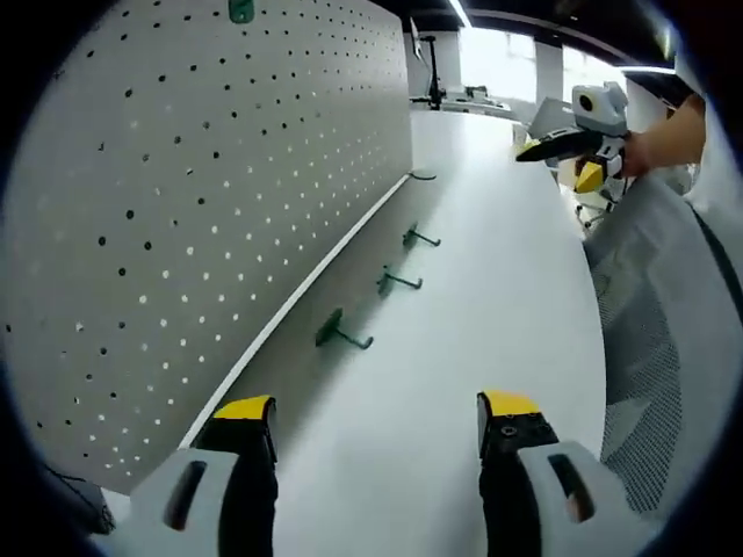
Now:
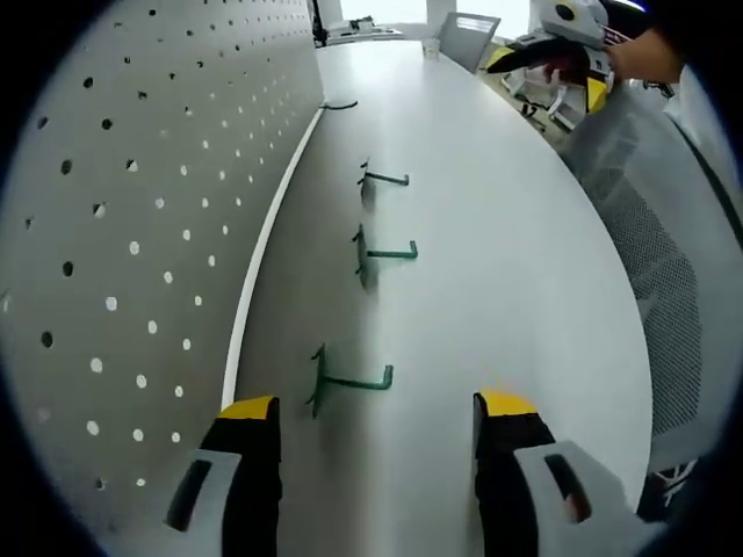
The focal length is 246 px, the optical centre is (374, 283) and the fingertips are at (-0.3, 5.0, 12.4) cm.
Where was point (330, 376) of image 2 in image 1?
[338, 329]
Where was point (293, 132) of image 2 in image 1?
[374, 190]
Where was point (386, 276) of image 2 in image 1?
[395, 292]
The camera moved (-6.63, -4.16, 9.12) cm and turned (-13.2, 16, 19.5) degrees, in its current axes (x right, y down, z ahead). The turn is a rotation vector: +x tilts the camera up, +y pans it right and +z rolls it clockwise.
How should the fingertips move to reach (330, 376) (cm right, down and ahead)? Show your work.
Match in image 1: (338, 329)
Lens distortion: small
Corrected for the turn = (338, 329) rotated by (13.2, -16, -19.5) degrees = (275, 296)
Shift in y = 296 - 376 = -80 px
Pixels from centre = 296 - 283 = 13 px
Depth = (focal length * move down - pixels from centre * move ahead) / shift = (246 * (-4.16) - 13 * 9.12) / (-80) = (-1023.36 - 118.56) / (-80) = -1141.92 / (-80) = 14.3 cm
Right of the camera ~ -2.7 cm
Down from the camera ~ 5.7 cm
Offset = (right, down, depth) - fingertips = (-2.7, 5.7, 14.3) - (-0.3, 5.0, 12.4) = (-2.4, 0.7, 1.9) cm
Between the fingers? no
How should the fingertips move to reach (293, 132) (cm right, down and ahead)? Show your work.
Match in image 1: (374, 190)
Lens distortion: too large to triangulate
Depth ~ 22.9 cm
Right of the camera ~ -9.2 cm
Down from the camera ~ -17.1 cm
Offset = (right, down, depth) - fingertips = (-9.2, -17.1, 22.9) - (-0.3, 5.0, 12.4) = (-8.9, -22.1, 10.5) cm
Between the fingers? no
